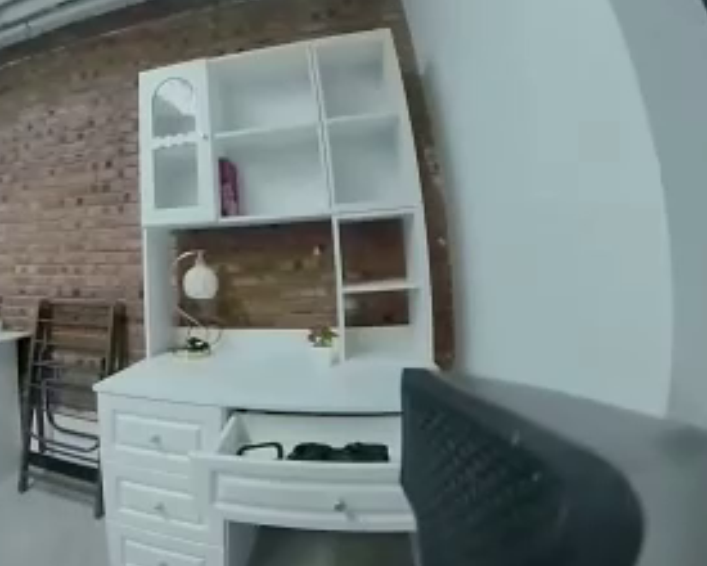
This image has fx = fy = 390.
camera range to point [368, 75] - 5.2 ft.
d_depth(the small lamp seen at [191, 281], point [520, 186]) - 1.3 ft.
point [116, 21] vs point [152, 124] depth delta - 0.8 ft.
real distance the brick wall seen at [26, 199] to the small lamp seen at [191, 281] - 3.9 ft.
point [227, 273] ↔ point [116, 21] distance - 5.1 ft.
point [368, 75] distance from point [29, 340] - 7.1 ft.
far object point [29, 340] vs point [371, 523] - Point [29, 340].
